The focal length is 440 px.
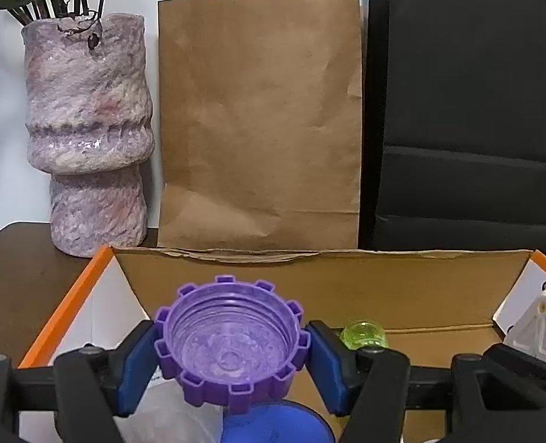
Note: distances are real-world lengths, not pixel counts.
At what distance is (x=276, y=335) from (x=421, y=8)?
32.0 centimetres

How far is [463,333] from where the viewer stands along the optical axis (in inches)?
12.94

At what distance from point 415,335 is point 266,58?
282 millimetres

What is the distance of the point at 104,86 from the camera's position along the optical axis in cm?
36.7

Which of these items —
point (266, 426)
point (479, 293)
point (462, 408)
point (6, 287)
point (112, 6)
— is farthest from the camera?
point (112, 6)

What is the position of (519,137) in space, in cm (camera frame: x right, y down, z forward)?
(23.5, -7.9, 36.8)

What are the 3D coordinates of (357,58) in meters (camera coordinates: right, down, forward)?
(0.084, -0.158, 0.406)

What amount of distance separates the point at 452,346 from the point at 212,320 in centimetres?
23.4

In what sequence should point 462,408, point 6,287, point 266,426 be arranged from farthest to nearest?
point 6,287 > point 266,426 > point 462,408

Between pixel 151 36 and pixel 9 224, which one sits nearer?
pixel 151 36

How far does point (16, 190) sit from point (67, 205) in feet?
0.606

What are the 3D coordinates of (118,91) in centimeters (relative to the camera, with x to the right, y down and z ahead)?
(-14.1, -12.1, 37.8)

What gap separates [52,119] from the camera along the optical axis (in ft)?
1.182

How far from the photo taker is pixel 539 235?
1.297 feet

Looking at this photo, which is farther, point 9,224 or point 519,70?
point 9,224

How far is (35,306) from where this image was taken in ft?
1.110

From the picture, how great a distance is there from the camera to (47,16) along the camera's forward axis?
353mm

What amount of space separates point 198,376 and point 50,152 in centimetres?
32.8

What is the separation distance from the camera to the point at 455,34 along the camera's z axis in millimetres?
344

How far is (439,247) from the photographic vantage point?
40.3 centimetres

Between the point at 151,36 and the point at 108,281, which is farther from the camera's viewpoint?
the point at 151,36

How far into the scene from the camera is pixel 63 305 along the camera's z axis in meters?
0.216

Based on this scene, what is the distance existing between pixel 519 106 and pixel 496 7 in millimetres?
94
